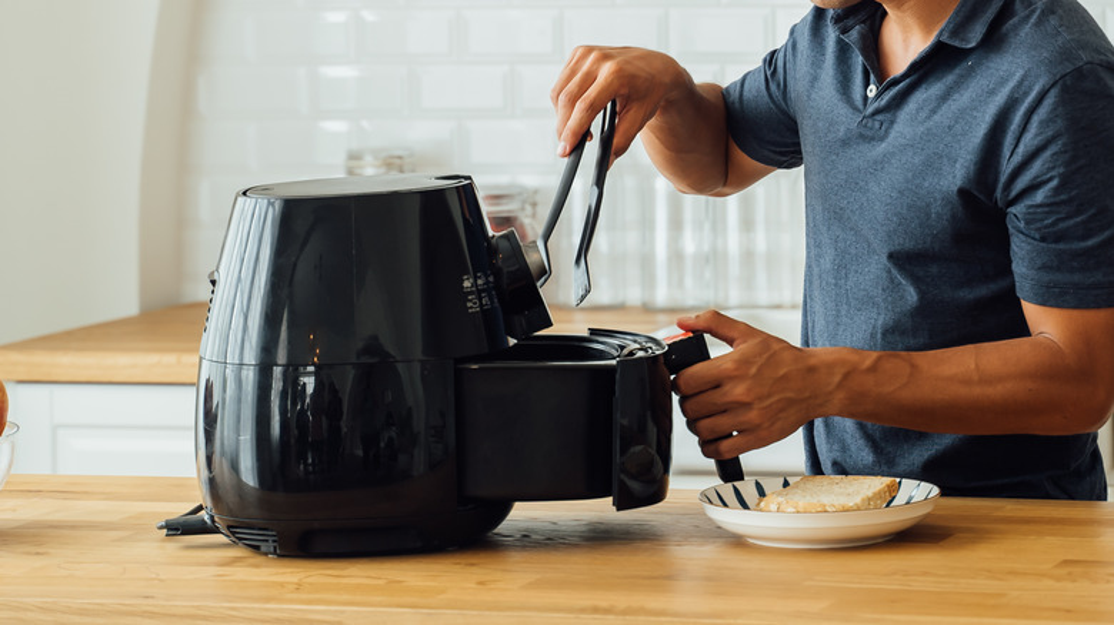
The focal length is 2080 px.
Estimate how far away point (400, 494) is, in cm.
174.6
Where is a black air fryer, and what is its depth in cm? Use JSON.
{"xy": [407, 374], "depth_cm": 173.6}
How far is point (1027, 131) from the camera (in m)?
1.993
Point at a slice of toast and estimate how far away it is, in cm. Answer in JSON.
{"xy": [830, 494], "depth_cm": 181.8}
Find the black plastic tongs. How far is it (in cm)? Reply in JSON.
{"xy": [593, 206], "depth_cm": 180.3}
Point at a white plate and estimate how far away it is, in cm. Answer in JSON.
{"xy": [814, 522], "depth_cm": 174.8}
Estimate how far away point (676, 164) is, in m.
2.529
